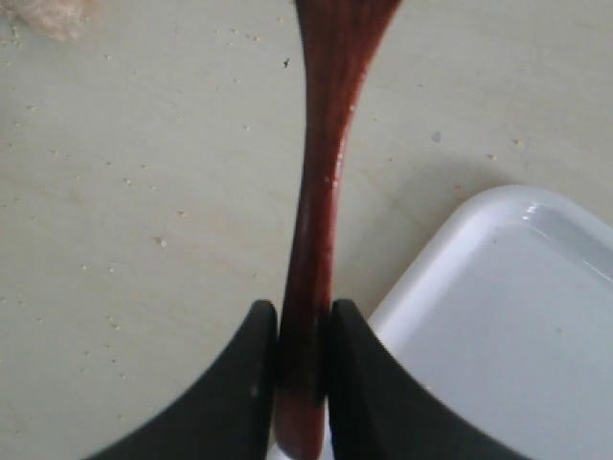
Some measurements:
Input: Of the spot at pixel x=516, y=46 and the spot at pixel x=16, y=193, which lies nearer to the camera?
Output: spot at pixel x=516, y=46
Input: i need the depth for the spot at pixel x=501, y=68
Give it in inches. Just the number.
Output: 8.0
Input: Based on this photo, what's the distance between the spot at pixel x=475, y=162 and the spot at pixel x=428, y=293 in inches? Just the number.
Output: 2.4
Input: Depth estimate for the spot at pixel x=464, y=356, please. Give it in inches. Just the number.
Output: 8.3
